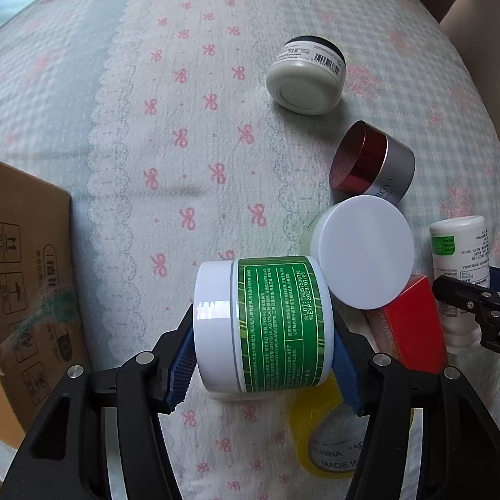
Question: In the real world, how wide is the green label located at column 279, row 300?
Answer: The green label located at column 279, row 300: about 3.3 cm.

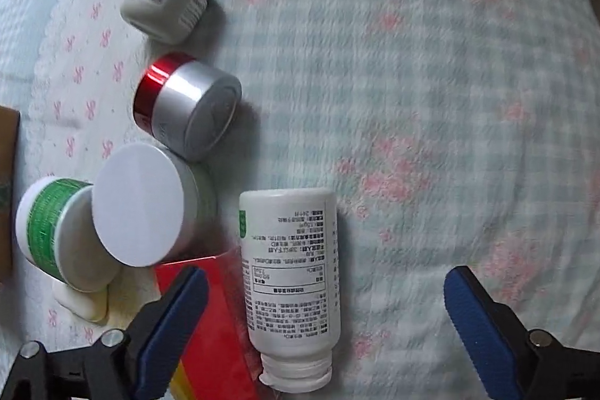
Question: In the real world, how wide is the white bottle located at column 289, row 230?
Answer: The white bottle located at column 289, row 230: about 4.6 cm.

